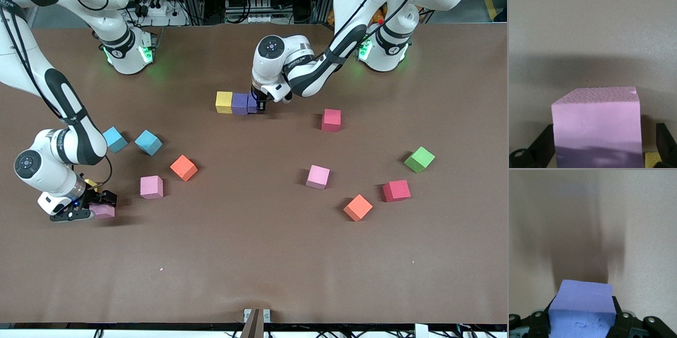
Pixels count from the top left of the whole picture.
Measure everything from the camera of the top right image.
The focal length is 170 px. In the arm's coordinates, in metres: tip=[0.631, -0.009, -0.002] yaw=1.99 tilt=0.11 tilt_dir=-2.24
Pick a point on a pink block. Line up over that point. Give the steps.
Pink block: pixel (596, 124)
Spot straight below the gripper: (607, 125)
Error right in the image ≈ -0.001 m
Error up in the image ≈ 0.023 m
Image right, in the arm's axes = (cos(yaw), sin(yaw)) = (cos(1.99), sin(1.99)) = (-0.407, 0.913)
Image up, in the arm's axes = (-sin(yaw), cos(yaw)) = (-0.913, -0.407)
Move = error right · image right + error up · image up = -0.001 · (-0.407, 0.913) + 0.023 · (-0.913, -0.407) = (-0.021, -0.010) m
Target = tip + move = (0.631, -0.009) + (-0.021, -0.010) = (0.610, -0.019) m
Length of the move = √((-0.021)² + (-0.010)²) = 0.023 m
Lined up already (within 0.02 m)? 0.023 ≥ 0.02, so no
